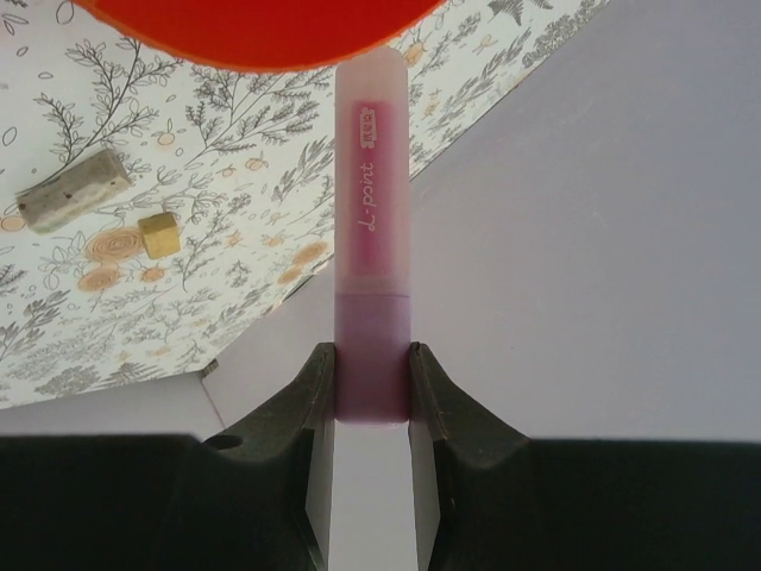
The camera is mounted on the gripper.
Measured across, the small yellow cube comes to 2.3 centimeters.
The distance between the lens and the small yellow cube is 30.3 centimeters.
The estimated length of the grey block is 5.5 centimeters.
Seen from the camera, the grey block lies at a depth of 23.6 centimeters.
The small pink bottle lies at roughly 13.7 centimeters from the camera.
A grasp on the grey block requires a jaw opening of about 2.3 centimeters.
